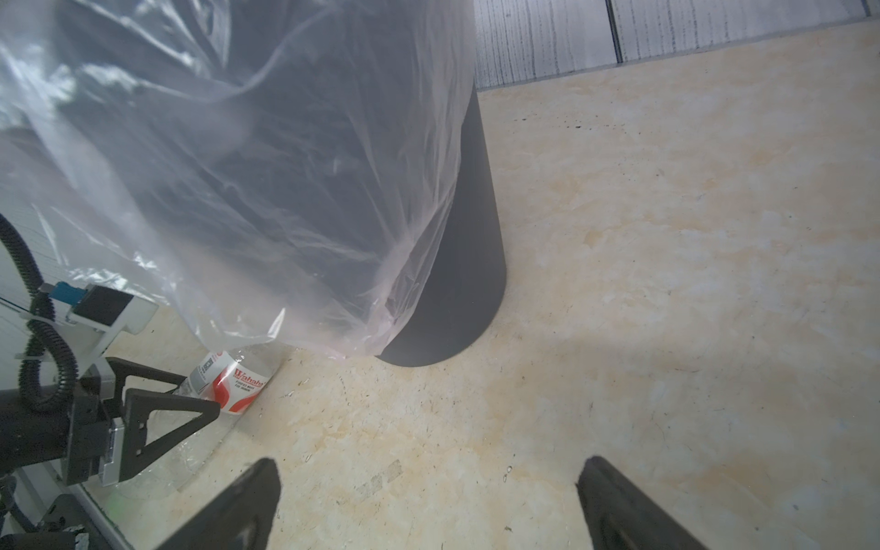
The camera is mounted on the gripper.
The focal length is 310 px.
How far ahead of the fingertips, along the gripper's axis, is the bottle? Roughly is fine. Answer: 187 millimetres
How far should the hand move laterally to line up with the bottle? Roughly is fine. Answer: 217 millimetres to the left
